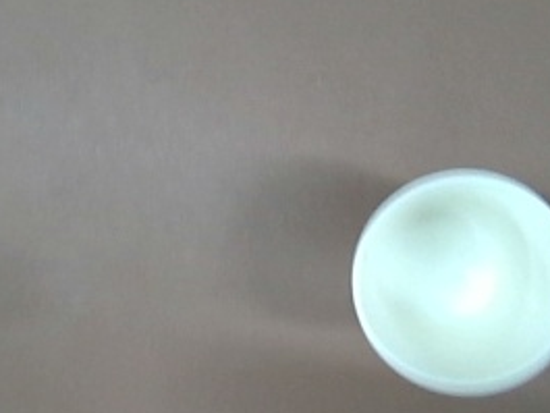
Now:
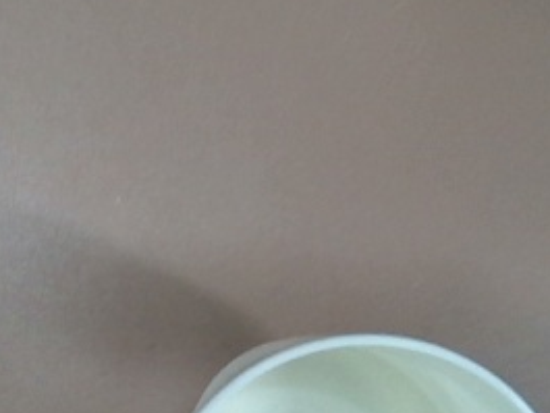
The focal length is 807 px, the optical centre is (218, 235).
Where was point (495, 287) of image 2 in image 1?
out of view
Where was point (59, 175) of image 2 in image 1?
[279, 68]
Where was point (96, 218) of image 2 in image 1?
[309, 93]
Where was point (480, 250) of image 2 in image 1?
out of view
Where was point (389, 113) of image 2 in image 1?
out of view
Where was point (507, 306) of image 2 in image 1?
out of view
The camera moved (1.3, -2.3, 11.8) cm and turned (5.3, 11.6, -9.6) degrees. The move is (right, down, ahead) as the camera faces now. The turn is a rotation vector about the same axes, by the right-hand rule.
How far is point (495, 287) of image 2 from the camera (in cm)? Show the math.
Same point in image 1: out of view, so can't triangulate
Depth ≈ 26.1 cm
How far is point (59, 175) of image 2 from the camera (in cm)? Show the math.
Same point in image 1: (279, 68)
Lens distortion: small
With the camera's turn undone = (279, 68) rotated by (-5.3, -11.6, 9.6) degrees = (136, 143)
Shift in x = 136 − 59 = 77 px
Pixels from centre = 136 − 218 = -82 px
Depth = (focal length × move right − pixels from centre × move ahead) / shift = (807 × 1.3 − (-82) × 11.8) / 77 = (1049.1 − (-967.6)) / 77 = 2016.7 / 77 = 26.2 cm
